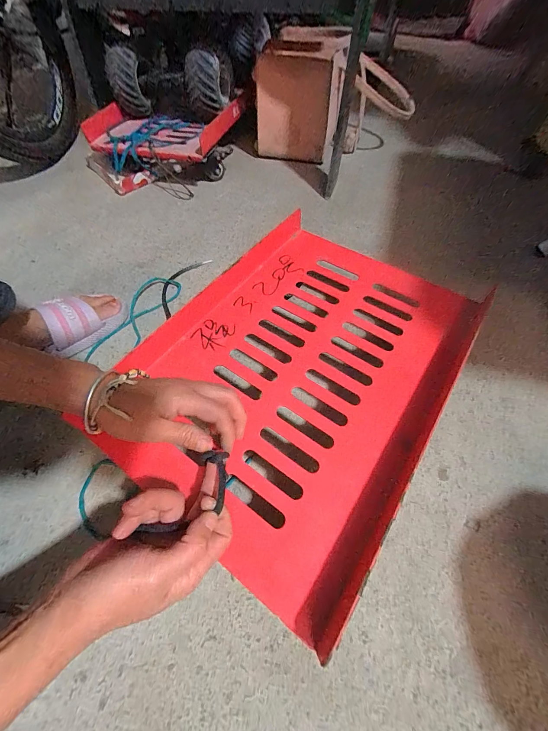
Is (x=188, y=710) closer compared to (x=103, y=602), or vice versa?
(x=103, y=602)

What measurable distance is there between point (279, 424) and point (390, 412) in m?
0.122

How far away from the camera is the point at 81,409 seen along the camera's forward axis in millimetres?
240

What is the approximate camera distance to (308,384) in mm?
343

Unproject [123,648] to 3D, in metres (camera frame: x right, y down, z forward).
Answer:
(-0.149, 0.280, 0.287)

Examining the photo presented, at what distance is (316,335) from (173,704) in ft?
1.299

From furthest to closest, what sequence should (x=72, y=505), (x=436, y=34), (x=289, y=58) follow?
(x=436, y=34) > (x=289, y=58) > (x=72, y=505)

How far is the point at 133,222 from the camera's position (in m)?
0.658

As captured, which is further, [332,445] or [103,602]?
[332,445]

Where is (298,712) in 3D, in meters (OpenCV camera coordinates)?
(0.022, 0.312, 0.261)

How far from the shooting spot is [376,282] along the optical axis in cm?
42.7

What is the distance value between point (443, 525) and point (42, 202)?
1026 mm

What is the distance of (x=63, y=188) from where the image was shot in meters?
0.746

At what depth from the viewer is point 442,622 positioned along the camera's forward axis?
11.37 inches

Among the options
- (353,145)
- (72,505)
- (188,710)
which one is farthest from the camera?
(353,145)

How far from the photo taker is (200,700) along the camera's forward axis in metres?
0.266

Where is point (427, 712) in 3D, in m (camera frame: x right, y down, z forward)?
(0.137, 0.309, 0.258)

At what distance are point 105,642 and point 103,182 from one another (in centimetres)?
93.0

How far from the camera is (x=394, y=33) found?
1.134 metres

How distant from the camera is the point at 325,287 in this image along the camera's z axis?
0.429m

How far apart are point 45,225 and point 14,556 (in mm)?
667

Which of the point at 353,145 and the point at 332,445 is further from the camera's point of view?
the point at 353,145

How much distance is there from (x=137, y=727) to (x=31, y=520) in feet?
0.770
